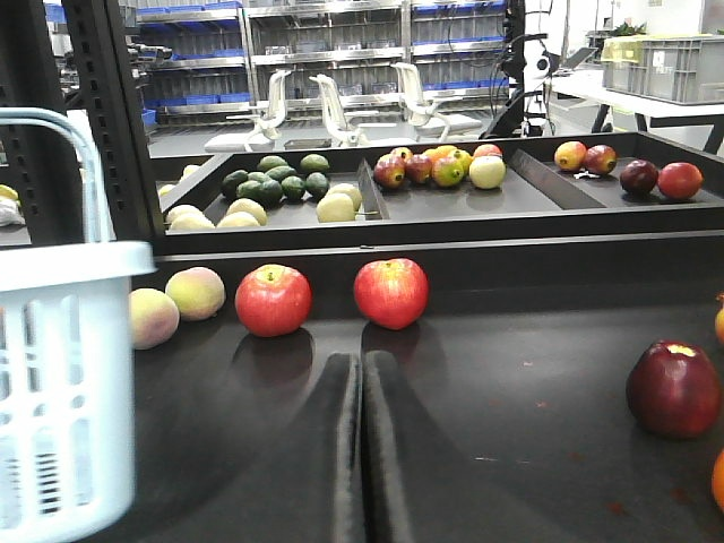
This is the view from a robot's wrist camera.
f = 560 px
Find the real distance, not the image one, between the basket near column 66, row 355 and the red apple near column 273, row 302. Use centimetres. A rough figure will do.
38 cm
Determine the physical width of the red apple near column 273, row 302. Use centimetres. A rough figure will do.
10 cm
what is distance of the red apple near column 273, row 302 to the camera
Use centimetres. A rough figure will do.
70 cm
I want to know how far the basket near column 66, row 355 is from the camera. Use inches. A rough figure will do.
12 in
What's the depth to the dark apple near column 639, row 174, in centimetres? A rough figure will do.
118 cm
